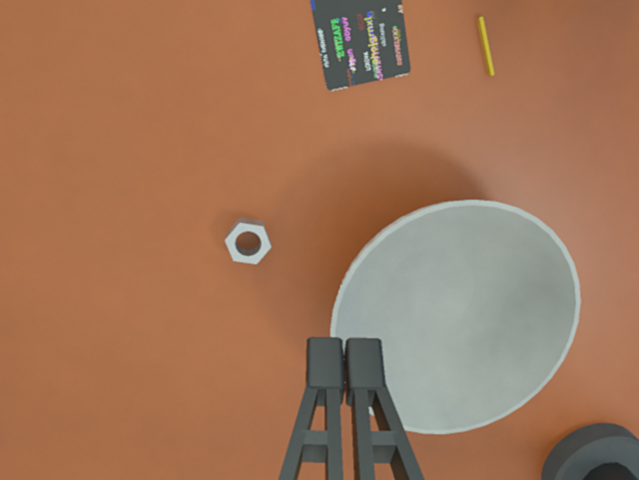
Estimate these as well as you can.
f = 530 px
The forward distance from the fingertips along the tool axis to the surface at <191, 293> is 14 cm.
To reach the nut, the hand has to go left.
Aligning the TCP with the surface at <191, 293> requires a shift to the left.
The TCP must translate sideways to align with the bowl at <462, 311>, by 10 cm to the right.
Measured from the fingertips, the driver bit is 26 cm away.
